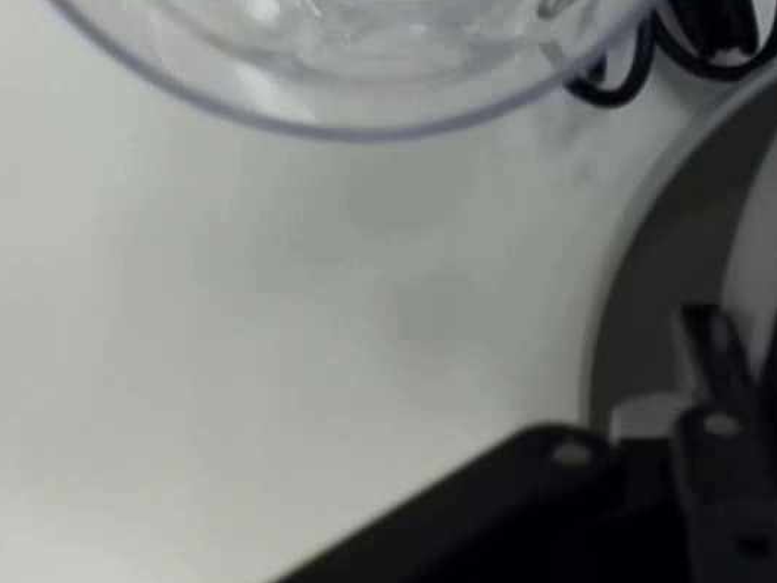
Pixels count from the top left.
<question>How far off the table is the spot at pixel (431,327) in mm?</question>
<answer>0 mm</answer>
